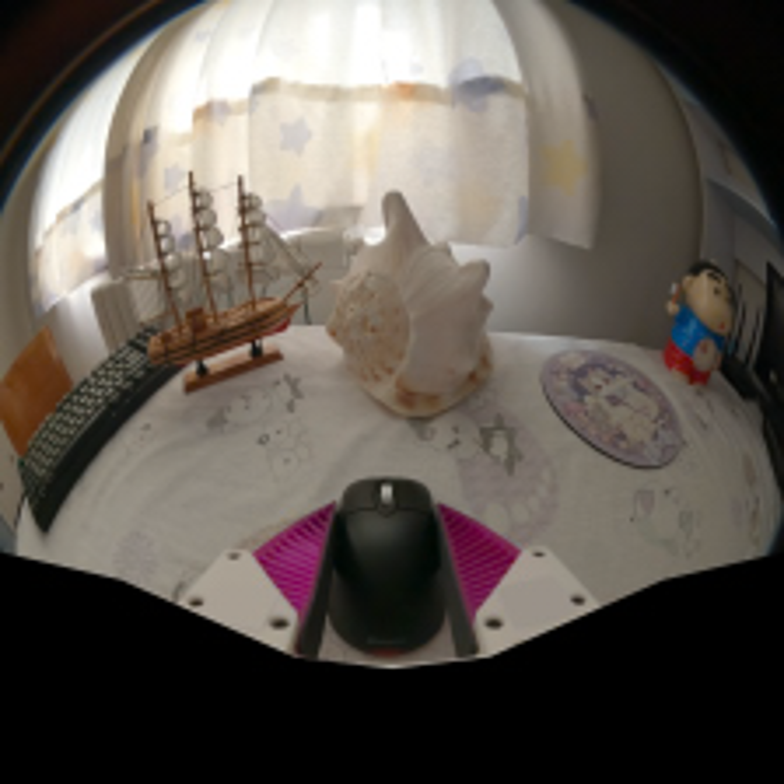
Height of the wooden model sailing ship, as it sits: 19.8 centimeters.
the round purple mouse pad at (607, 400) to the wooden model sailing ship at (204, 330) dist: 46.4 centimeters.
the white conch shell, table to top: 15.9 centimeters.
